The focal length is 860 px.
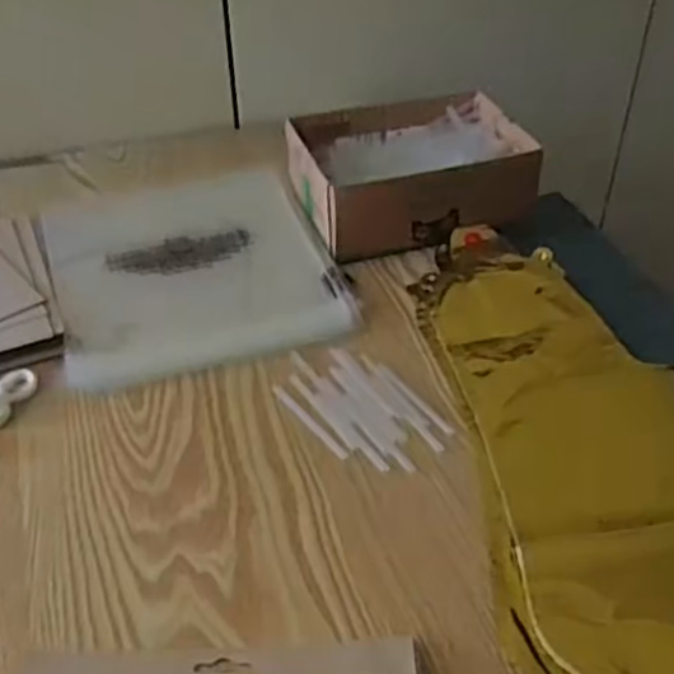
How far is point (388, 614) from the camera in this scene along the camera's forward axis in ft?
1.494

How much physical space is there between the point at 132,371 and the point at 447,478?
9.14 inches

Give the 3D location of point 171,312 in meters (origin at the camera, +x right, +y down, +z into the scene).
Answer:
(-0.126, -0.019, 0.658)

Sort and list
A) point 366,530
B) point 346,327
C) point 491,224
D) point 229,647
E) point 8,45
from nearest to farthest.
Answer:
point 229,647, point 366,530, point 346,327, point 491,224, point 8,45

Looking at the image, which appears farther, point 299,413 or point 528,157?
point 528,157

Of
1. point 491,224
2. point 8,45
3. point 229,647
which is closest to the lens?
point 229,647

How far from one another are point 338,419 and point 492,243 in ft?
0.757

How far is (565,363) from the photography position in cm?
59.2

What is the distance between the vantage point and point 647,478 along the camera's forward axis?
1.708 feet

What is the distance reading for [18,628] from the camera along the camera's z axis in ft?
1.485

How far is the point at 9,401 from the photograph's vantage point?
1.876ft

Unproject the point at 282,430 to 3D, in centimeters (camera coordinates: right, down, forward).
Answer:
(-3.5, 6.1, 55.9)

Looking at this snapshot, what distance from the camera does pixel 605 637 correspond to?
0.445 meters

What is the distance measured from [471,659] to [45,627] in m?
0.224

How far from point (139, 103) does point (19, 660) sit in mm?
795

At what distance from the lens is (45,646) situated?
445mm

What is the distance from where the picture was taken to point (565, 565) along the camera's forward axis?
0.477 metres

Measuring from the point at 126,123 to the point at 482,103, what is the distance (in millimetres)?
501

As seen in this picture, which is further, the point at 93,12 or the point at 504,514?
the point at 93,12

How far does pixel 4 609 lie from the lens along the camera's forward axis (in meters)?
0.462

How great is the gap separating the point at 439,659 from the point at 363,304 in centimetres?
29.7

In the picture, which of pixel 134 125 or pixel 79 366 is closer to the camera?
pixel 79 366

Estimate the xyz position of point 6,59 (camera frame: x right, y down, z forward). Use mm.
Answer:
(-380, -320, 1005)
